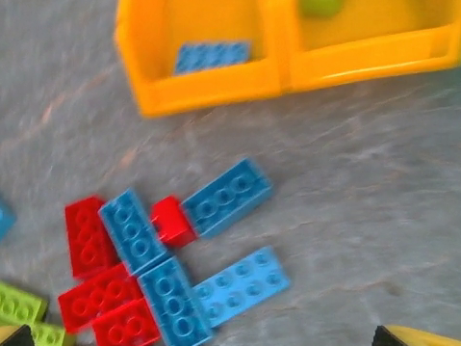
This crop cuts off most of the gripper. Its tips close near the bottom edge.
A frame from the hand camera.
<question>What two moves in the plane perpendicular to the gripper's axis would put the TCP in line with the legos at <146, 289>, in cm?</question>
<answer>Left by 4.0 cm, down by 10.9 cm.</answer>
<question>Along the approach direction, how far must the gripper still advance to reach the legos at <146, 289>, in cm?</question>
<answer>15.5 cm.</answer>
